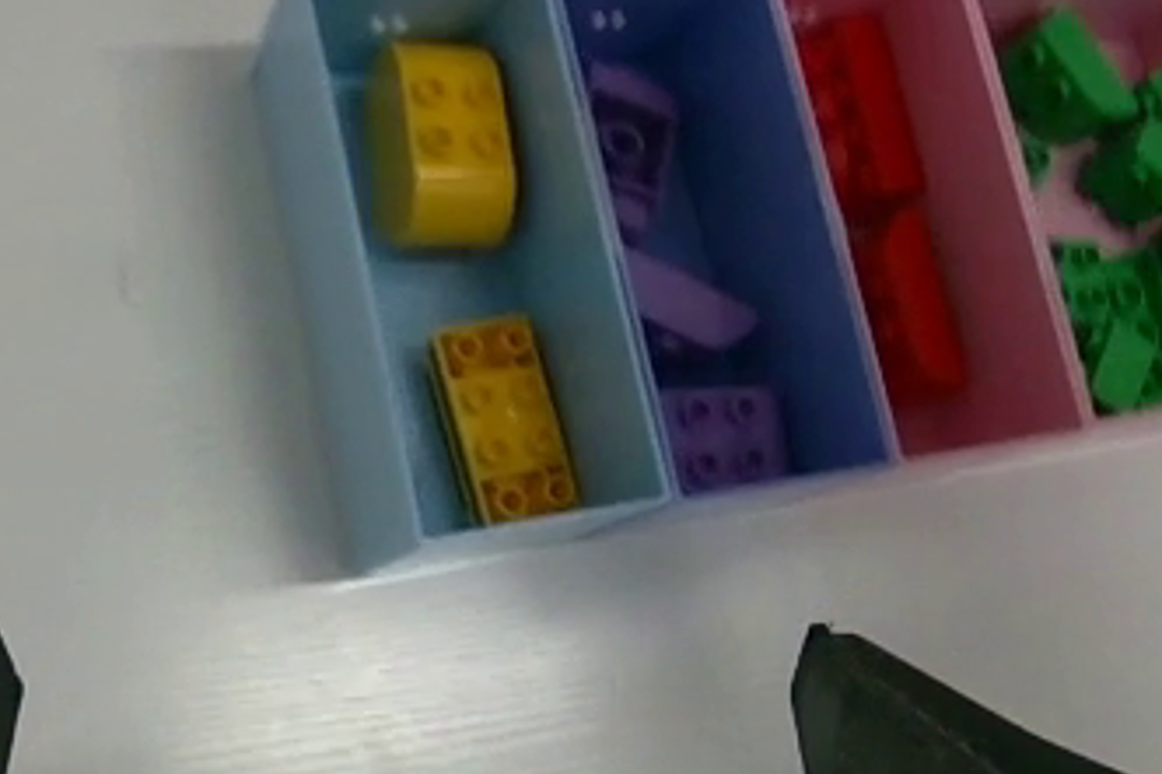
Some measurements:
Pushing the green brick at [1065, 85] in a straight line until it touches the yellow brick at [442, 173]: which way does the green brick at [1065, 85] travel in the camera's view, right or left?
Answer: left
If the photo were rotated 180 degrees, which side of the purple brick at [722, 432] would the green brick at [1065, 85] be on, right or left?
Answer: left
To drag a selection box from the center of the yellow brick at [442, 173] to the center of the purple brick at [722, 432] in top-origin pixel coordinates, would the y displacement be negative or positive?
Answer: positive
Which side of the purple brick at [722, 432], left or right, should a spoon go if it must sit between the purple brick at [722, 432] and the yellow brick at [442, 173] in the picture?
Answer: left
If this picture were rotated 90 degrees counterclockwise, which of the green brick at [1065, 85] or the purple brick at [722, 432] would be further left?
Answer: the green brick
